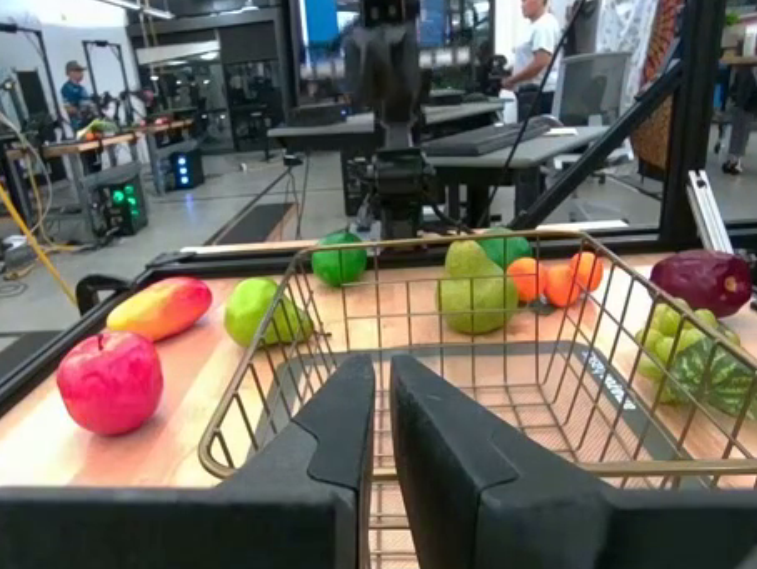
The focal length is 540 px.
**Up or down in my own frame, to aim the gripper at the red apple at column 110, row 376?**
down

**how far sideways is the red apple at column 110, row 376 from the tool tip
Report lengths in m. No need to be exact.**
0.17 meters to the left

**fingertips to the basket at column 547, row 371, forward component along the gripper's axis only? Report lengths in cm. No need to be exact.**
31 centimeters

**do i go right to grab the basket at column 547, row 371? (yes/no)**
yes

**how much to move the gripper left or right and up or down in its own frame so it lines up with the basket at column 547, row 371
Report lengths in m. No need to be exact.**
0.17 meters to the right, then 0.16 meters down

